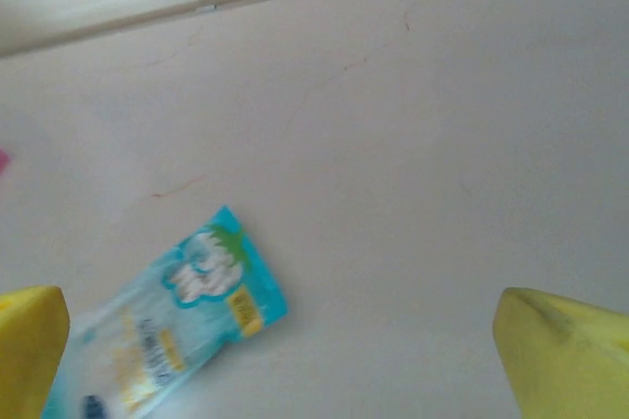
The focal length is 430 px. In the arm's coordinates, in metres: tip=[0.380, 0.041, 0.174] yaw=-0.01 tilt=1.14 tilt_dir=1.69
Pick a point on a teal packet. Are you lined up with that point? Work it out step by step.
Teal packet: pixel (209, 293)
Where the gripper would land if lowered straight down: (369, 407)
Offset right in the image ≈ -0.086 m
Offset up in the image ≈ 0.062 m
Image right, in the arm's axes = (cos(yaw), sin(yaw)) = (cos(-0.01), sin(-0.01)) = (1.000, -0.010)
Image up, in the arm's axes = (-sin(yaw), cos(yaw)) = (0.010, 1.000)
Move = offset right × image right + offset up × image up = -0.086 × (1.000, -0.010) + 0.062 × (0.010, 1.000) = (-0.085, 0.063) m
Target = tip + move = (0.380, 0.041) + (-0.085, 0.063) = (0.295, 0.104) m
Length of the move = √((-0.085)² + 0.063²) = 0.106 m
Lined up (within 0.02 m)? 0.106 ≥ 0.02, so no
